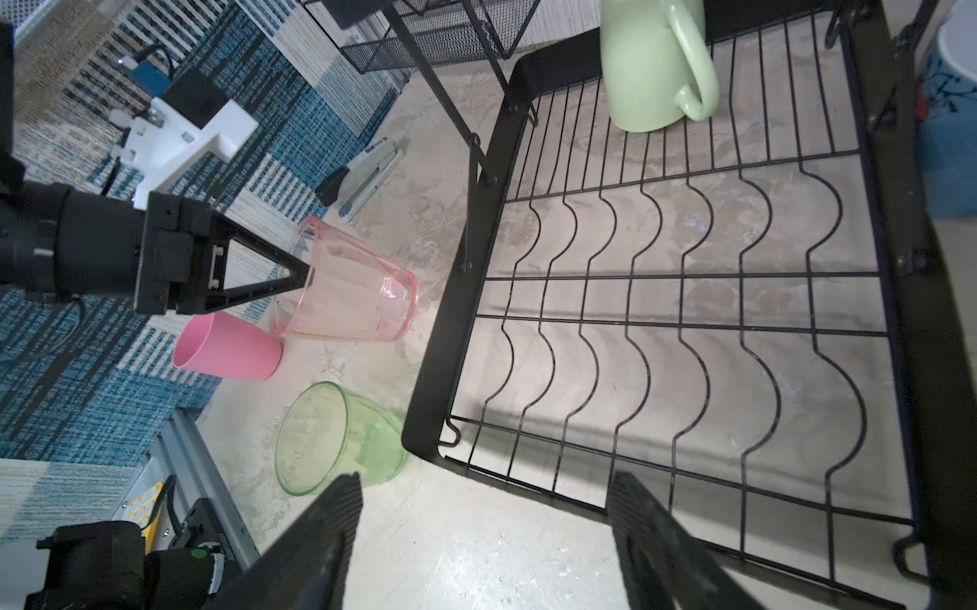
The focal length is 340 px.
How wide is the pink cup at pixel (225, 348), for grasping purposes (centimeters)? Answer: Around 7.8 cm, I'd say.
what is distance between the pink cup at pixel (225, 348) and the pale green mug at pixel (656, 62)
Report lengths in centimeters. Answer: About 55.8 cm.
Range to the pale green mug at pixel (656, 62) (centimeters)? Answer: Maybe 28.1 cm.
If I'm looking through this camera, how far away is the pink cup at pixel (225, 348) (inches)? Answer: Depth: 17.5 in.
